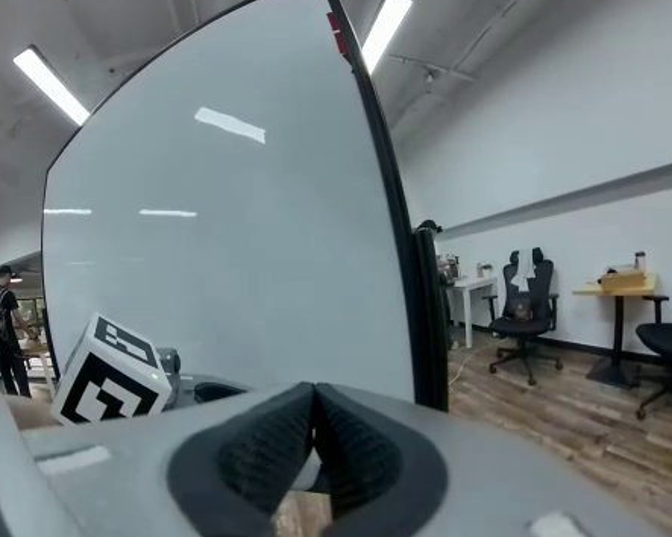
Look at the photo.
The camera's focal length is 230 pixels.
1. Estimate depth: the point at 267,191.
About 287 millimetres.
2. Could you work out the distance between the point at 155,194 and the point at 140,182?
About 64 millimetres.
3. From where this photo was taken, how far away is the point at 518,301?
The camera is 1943 millimetres from the point at 518,301.
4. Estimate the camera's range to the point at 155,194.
Roughly 326 millimetres from the viewpoint.
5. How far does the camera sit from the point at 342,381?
I'd estimate 274 millimetres.
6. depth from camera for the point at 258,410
About 71 millimetres.
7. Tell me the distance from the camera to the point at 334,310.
Close to 275 millimetres.
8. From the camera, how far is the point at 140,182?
About 334 millimetres.
